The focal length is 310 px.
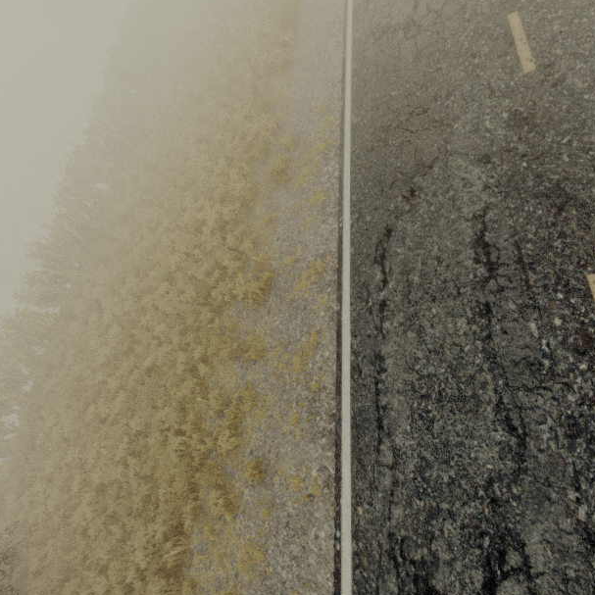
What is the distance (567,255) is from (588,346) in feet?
4.26

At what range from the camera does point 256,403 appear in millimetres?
6692

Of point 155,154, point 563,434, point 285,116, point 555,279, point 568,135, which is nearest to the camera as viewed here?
point 563,434

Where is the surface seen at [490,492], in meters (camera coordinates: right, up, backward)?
(2.46, -2.49, -4.07)

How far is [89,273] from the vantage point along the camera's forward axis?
13.5m

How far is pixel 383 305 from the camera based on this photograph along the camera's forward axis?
18.9 ft

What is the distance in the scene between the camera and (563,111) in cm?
515

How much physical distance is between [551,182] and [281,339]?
216 inches

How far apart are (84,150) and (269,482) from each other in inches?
765

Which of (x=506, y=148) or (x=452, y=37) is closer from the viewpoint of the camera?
(x=506, y=148)

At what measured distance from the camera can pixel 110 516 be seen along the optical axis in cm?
824

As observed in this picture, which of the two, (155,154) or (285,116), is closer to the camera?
(285,116)

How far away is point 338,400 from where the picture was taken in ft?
18.7

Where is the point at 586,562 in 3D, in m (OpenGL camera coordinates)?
(3.11, -2.85, -3.45)

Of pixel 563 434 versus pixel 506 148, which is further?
pixel 506 148

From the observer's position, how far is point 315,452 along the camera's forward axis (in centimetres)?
570

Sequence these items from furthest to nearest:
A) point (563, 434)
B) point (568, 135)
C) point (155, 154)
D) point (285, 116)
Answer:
point (155, 154)
point (285, 116)
point (568, 135)
point (563, 434)

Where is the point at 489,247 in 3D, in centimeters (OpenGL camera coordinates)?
(308, 81, -506)

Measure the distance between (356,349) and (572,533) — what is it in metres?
3.42

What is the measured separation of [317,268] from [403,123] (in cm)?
375
